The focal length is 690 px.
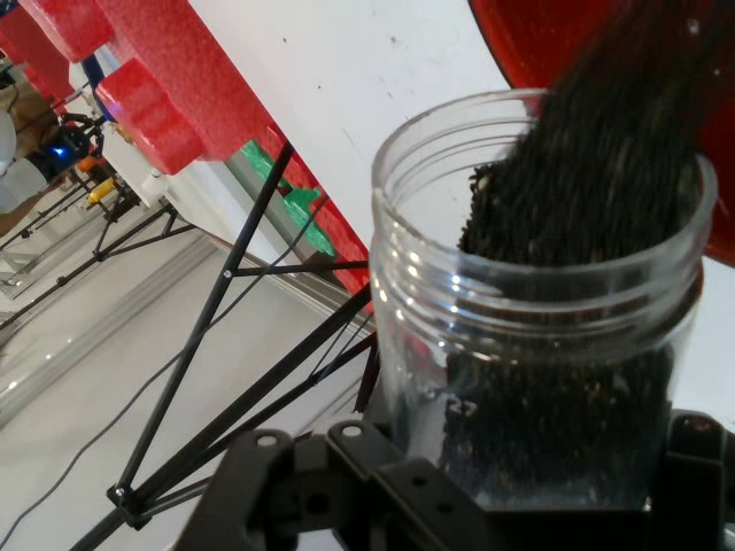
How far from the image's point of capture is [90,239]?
11.181ft

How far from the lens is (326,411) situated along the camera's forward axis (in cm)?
112.6

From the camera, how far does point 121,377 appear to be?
2270 millimetres

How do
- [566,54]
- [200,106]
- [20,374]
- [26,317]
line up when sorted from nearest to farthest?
[566,54]
[200,106]
[20,374]
[26,317]

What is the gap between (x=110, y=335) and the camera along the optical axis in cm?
265.6

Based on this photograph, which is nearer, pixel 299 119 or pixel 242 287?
pixel 299 119

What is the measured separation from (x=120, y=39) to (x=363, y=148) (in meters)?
0.34

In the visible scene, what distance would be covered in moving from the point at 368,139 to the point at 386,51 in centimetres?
12.4

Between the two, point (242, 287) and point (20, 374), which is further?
point (20, 374)

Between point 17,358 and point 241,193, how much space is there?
2.00 m

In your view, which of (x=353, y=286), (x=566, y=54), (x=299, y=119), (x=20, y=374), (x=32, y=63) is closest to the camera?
(x=566, y=54)

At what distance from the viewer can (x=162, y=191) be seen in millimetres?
1981

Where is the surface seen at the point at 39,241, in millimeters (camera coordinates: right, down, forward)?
(-1704, -173, 3637)

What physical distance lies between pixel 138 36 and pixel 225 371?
1171 mm

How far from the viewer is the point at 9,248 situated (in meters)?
3.62

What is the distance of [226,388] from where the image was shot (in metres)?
1.69

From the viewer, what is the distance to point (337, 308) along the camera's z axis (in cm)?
143.2

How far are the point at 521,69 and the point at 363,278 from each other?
91.8 centimetres

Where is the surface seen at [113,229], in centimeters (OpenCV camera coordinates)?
(-120.9, -21.9, 331.5)

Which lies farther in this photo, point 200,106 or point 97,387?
point 97,387

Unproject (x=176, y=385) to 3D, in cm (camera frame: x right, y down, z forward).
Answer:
(-23.9, 13.8, 86.9)

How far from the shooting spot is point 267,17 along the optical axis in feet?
1.71

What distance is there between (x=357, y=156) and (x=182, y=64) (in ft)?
0.82
